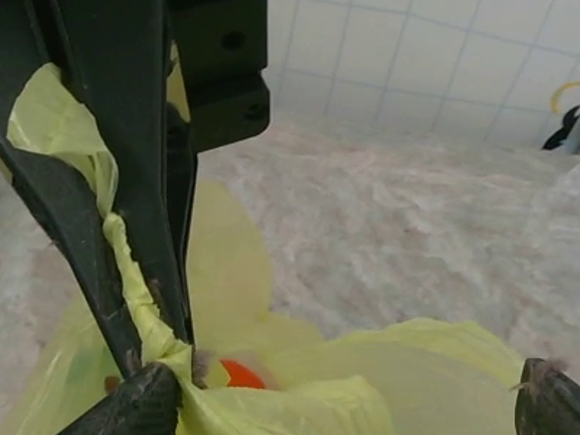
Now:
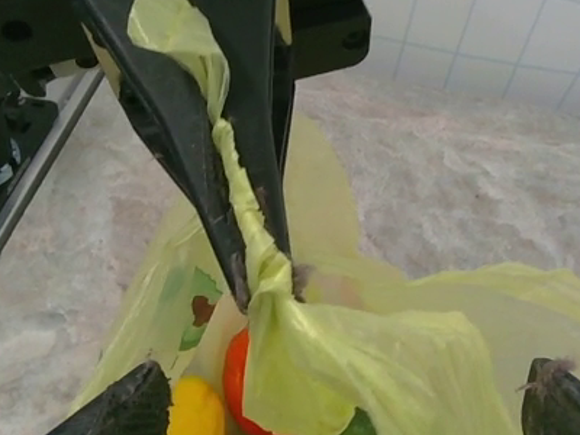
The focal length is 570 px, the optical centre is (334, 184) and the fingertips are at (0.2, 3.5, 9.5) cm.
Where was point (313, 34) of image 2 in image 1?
[213, 109]
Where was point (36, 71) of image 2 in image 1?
out of view
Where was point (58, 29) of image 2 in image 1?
out of view
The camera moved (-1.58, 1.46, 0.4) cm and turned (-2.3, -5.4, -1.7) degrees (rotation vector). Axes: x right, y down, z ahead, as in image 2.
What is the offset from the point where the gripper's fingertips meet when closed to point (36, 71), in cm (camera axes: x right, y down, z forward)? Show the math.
In image 1: out of view, so can't triangulate
Depth by eye ≈ 15.0 cm
Right of the camera = (x - centre x) · depth / focal length = (36 - 334) · 15.0 / 570 = -7.8 cm
Down from the camera = (y - centre y) · depth / focal length = (71 - 184) · 15.0 / 570 = -3.0 cm
From the fingertips = (right, down, depth) - fingertips = (-7.8, -3.0, 15.0) - (0.2, 3.5, 9.5) = (-8.0, -6.5, 5.5) cm
Is that point where the fingertips would close? no
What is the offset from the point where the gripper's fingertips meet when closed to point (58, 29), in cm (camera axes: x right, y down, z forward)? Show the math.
In image 1: out of view, so can't triangulate
Depth by eye ≈ 13.5 cm
Right of the camera = (x - centre x) · depth / focal length = (58 - 334) · 13.5 / 570 = -6.5 cm
Down from the camera = (y - centre y) · depth / focal length = (29 - 184) · 13.5 / 570 = -3.7 cm
From the fingertips = (right, down, depth) - fingertips = (-6.5, -3.7, 13.5) - (0.2, 3.5, 9.5) = (-6.7, -7.2, 4.0) cm
Is that point where the fingertips would close? no
